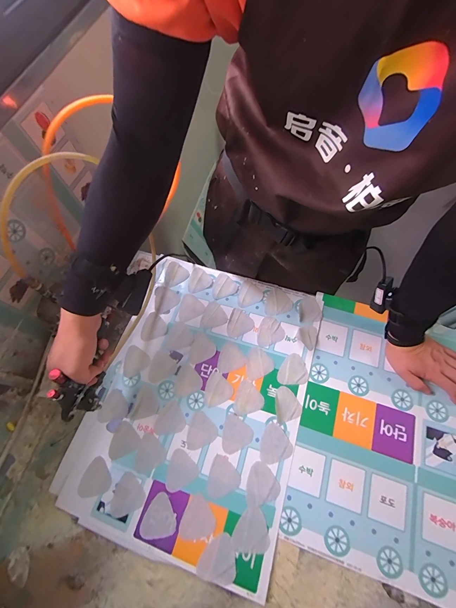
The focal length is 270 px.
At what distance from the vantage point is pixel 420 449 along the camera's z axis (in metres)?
0.496

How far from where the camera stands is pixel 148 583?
0.429m

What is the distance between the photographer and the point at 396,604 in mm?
398

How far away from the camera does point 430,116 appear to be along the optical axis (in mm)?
201

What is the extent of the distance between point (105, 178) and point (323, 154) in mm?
263

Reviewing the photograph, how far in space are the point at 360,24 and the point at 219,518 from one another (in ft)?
2.057

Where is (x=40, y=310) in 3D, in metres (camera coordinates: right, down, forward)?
(-0.341, 0.012, 0.488)

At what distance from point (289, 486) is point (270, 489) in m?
0.034

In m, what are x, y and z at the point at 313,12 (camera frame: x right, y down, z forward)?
(0.062, -0.210, 0.193)

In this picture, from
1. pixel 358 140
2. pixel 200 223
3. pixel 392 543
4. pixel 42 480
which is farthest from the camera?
pixel 200 223

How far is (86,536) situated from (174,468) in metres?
0.177

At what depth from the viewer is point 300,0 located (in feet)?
0.618

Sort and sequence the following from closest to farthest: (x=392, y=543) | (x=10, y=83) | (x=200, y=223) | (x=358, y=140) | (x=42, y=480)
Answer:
1. (x=358, y=140)
2. (x=10, y=83)
3. (x=392, y=543)
4. (x=42, y=480)
5. (x=200, y=223)

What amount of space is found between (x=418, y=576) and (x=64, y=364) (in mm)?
635

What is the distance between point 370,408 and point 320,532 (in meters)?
0.229

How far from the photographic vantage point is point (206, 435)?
1.665ft

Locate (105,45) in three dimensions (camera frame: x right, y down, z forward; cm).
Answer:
(-24.3, -50.9, 52.9)

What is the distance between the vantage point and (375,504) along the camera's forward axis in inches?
18.29

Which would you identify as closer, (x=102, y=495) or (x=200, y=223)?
(x=102, y=495)

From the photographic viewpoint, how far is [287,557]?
1.427 feet

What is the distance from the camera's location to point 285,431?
1.659 ft

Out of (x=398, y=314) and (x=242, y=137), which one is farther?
(x=398, y=314)

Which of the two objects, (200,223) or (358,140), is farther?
(200,223)
